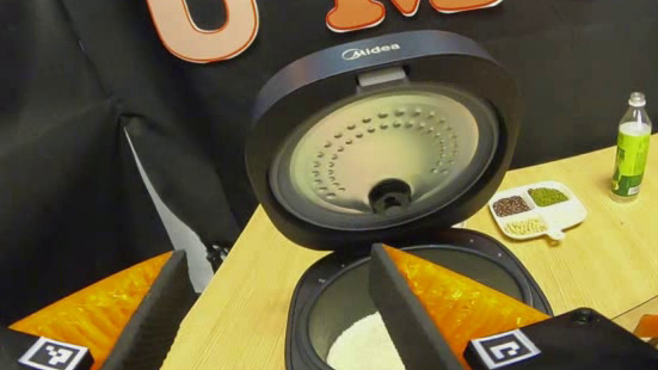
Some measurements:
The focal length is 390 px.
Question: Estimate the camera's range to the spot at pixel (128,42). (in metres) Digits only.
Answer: 0.808

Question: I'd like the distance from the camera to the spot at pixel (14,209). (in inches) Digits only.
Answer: 22.7

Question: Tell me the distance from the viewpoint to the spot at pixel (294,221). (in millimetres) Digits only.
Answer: 376

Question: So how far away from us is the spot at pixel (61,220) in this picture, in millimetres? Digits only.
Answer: 702

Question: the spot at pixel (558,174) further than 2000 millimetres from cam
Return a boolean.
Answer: false

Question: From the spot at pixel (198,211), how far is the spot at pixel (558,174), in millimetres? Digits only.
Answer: 981

